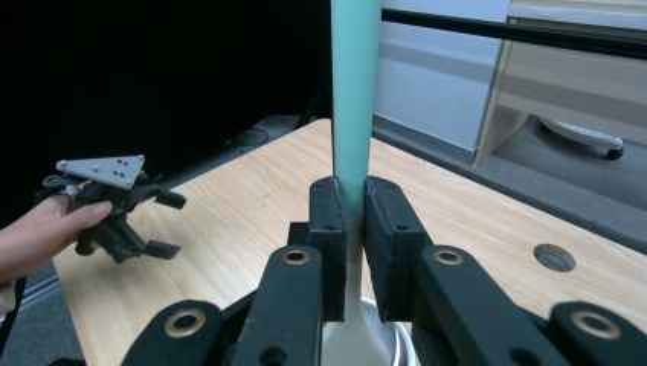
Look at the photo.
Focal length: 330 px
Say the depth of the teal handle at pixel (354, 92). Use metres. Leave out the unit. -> 0.083
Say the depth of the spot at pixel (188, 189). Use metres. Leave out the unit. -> 0.615
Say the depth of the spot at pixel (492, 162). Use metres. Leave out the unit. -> 1.671
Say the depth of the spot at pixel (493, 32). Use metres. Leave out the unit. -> 1.014
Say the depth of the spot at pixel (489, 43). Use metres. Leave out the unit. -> 1.341
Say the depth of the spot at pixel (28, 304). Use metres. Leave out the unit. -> 1.288
